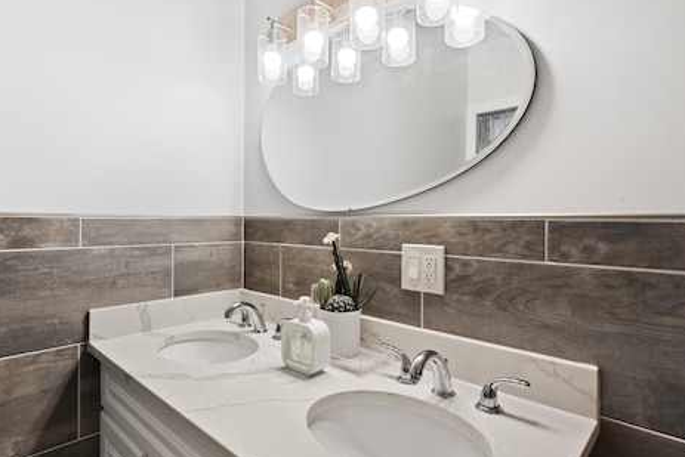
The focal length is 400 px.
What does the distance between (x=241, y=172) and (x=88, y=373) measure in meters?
0.82

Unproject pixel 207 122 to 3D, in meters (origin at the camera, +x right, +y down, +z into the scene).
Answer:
(-0.49, -0.39, 1.41)

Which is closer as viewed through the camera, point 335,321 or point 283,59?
point 335,321

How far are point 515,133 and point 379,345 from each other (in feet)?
2.06

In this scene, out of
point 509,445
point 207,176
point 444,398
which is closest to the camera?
point 509,445

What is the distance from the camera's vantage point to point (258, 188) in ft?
4.81

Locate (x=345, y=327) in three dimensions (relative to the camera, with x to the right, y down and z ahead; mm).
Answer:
(5, 251, 1021)

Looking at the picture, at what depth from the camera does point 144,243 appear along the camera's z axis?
1.24 meters

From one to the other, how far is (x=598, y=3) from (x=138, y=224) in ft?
4.25

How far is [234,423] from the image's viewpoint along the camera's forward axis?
722 mm

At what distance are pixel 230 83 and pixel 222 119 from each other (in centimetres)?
14

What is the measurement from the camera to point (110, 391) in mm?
1102

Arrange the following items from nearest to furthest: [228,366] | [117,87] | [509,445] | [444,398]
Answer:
[509,445]
[444,398]
[228,366]
[117,87]

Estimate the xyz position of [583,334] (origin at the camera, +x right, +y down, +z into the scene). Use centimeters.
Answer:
(46, 20, 78)

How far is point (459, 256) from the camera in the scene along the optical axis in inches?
36.8

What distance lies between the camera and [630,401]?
74cm

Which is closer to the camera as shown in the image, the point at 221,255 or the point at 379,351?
the point at 379,351

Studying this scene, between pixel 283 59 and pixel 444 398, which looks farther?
pixel 283 59

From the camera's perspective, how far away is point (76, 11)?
109 cm

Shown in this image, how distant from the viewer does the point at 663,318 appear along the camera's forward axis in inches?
27.6

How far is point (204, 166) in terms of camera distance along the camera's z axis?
55.4 inches

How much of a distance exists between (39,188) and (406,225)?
99 centimetres

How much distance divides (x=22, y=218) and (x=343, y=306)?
0.87m
